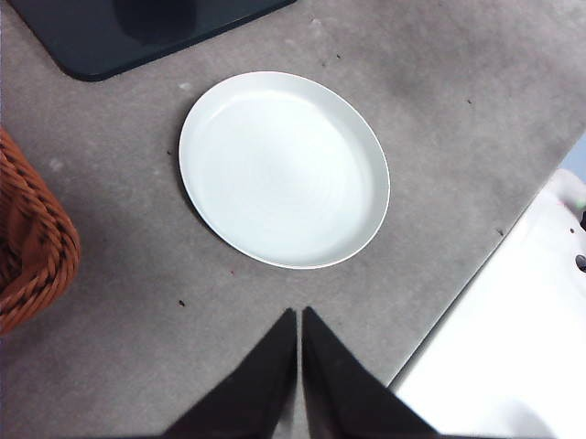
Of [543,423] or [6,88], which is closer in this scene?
[6,88]

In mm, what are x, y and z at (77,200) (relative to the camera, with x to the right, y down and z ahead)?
(-161, -14, 302)

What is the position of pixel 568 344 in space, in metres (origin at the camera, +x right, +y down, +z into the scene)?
(0.261, 0.122, 0.407)

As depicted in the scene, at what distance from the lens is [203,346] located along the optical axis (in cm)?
29.5

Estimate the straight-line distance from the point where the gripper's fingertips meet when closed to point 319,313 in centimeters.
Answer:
21.6

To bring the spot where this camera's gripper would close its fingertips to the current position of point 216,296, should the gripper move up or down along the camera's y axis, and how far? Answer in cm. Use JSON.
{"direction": "down", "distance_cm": 2.8}

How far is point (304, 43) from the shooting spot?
437 mm

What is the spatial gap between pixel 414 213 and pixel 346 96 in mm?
139

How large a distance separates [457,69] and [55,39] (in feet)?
1.394

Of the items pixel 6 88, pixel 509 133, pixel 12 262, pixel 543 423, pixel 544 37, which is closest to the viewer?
pixel 12 262

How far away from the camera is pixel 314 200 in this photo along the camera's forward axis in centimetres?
36.6

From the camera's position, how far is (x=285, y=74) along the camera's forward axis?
39.0 cm

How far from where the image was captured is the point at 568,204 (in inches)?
18.99

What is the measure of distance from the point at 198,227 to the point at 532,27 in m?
0.571

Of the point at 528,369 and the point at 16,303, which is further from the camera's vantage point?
the point at 528,369

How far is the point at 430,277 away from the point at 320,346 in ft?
1.014

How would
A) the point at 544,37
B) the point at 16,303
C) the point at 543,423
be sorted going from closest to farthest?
1. the point at 16,303
2. the point at 543,423
3. the point at 544,37

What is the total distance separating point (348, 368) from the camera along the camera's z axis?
8.6 cm

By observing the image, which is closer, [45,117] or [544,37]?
[45,117]

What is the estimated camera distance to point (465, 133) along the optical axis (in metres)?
0.470

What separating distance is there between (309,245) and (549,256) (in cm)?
27.3

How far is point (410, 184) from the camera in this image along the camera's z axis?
41.5 cm

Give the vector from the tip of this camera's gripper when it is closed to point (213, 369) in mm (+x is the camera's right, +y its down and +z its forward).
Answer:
(-61, 76, 169)

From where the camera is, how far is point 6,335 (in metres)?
0.259

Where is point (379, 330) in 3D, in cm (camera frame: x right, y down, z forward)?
(6.6, 9.2, 34.6)

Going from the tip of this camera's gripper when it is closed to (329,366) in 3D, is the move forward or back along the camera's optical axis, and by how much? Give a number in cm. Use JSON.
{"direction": "back", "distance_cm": 3.6}

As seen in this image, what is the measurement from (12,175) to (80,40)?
0.167 metres
